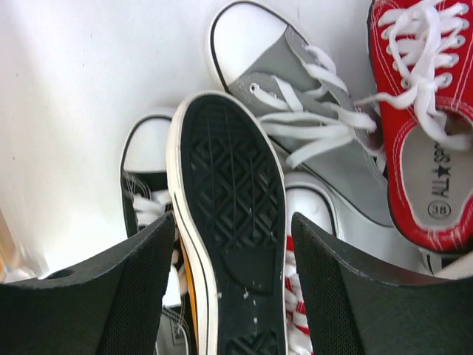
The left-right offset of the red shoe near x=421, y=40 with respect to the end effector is 130 millimeters to the right.
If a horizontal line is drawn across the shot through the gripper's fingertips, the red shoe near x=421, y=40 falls above it.
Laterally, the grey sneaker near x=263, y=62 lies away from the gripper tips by 26 millimeters to the right.
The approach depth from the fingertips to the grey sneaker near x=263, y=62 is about 141 millimeters.
